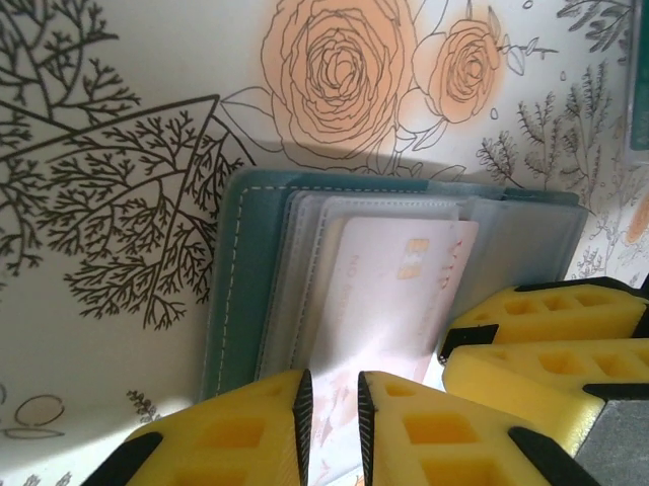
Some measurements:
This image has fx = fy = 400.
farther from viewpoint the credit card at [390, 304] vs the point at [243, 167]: the credit card at [390, 304]
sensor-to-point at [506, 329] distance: 0.127 m
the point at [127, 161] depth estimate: 0.067 m
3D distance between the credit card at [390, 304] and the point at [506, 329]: 0.048 m
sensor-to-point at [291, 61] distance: 0.077 m
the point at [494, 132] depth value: 0.124 m
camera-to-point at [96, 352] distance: 0.076 m
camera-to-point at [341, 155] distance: 0.093 m
